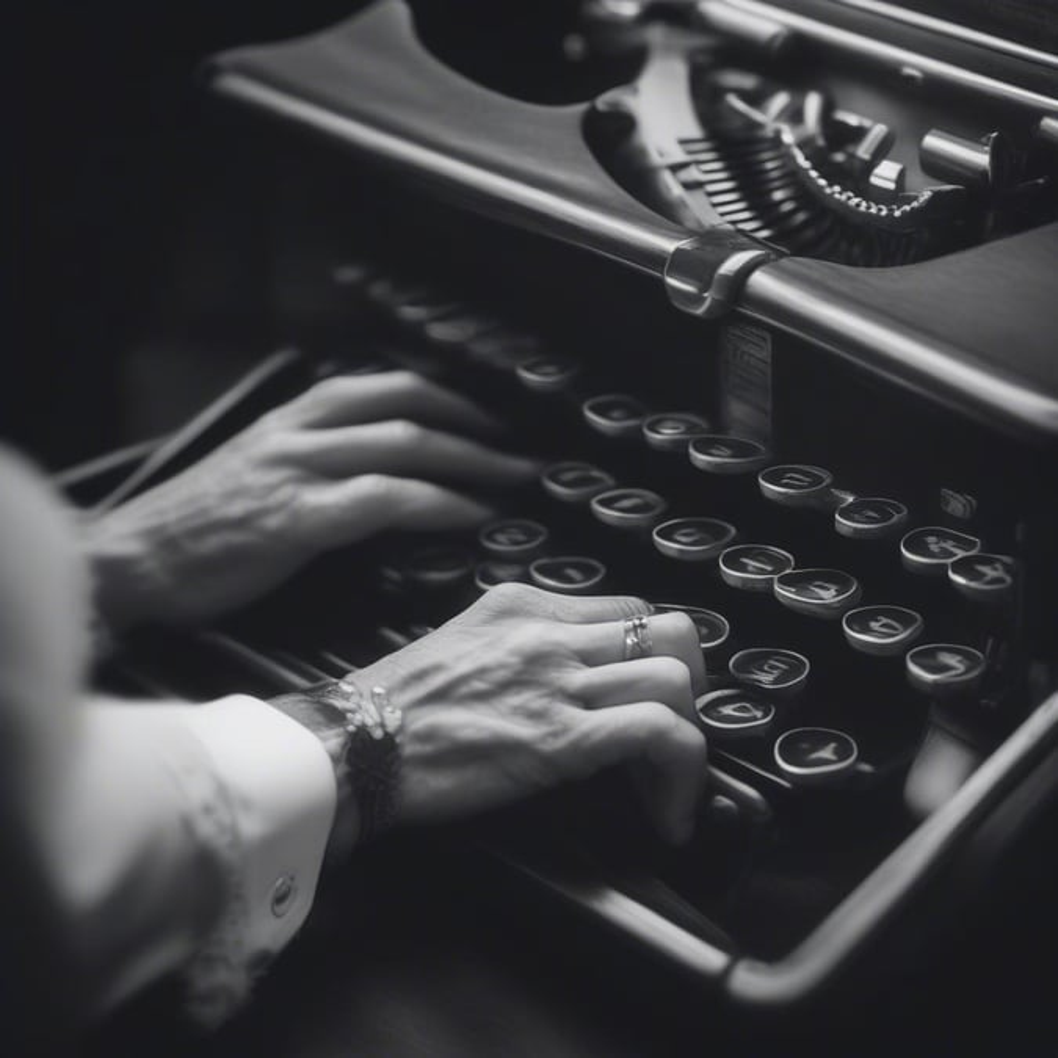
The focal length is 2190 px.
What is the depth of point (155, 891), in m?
0.603
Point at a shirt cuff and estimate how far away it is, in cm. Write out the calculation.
Position in the image: (257, 839)
Edge pixels: (220, 1021), (267, 704)
Size in the image = sqrt((267 - 220)^2 + (1021 - 704)^2) = 320 px
Real size: about 9.5 cm
Distance from the camera = focal length * real size / size in the image = 2190 * 9.5 / 320 = 65.0 cm
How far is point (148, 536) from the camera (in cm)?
83.0
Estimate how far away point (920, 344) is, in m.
0.663
